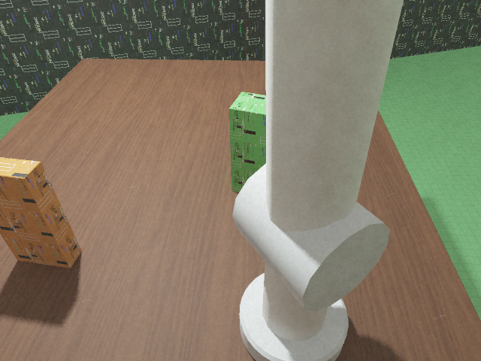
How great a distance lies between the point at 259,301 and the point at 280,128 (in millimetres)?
283

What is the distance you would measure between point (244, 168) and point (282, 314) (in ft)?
0.96

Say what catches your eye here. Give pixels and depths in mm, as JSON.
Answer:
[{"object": "box", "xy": [34, 216], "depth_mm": 472}]

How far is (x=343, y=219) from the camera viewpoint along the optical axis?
0.29 meters

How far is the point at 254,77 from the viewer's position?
105.7cm

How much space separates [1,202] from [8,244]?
95 millimetres

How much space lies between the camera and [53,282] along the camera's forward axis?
0.52m

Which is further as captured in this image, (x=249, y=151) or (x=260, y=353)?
(x=249, y=151)

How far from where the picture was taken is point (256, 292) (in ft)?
1.53

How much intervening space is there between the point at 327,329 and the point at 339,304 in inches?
1.53

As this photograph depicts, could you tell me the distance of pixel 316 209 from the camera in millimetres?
278

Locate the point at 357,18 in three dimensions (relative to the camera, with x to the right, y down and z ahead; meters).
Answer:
(0.060, -0.083, 0.184)

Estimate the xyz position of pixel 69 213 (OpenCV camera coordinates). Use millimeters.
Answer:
(-301, 58, 631)

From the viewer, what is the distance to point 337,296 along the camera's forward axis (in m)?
0.34

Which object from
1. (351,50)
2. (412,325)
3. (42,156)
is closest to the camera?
(351,50)

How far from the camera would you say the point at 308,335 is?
41.2 cm

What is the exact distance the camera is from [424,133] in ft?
8.34

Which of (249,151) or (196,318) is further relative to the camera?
(249,151)
